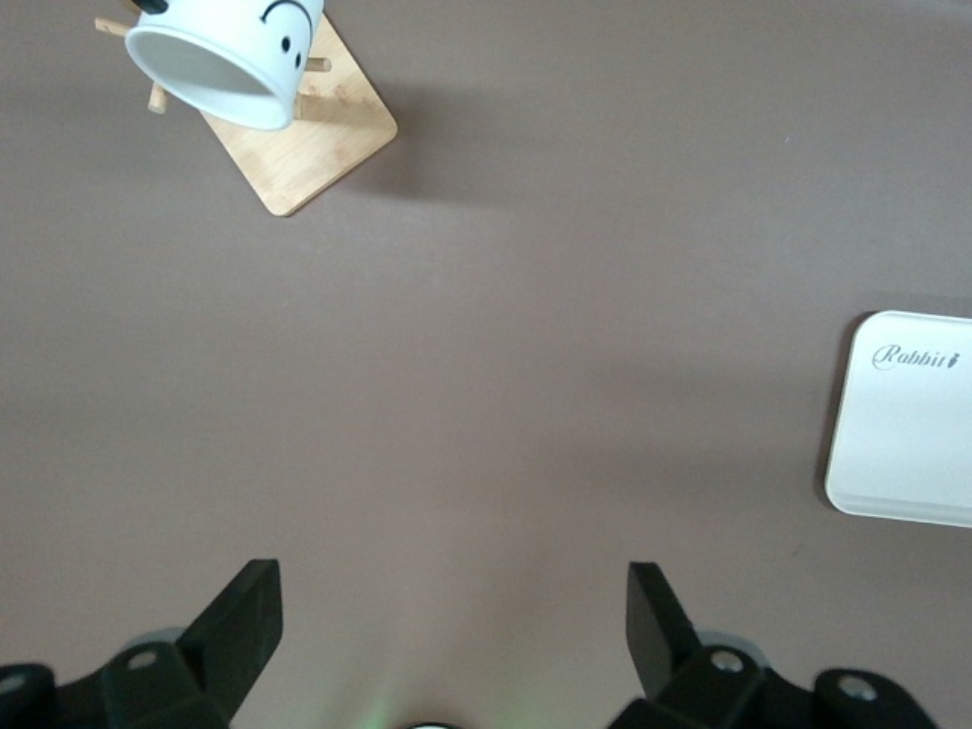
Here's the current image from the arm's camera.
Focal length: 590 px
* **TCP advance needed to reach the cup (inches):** 6.7
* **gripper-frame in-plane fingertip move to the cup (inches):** 5.1 to the left, then 8.6 up
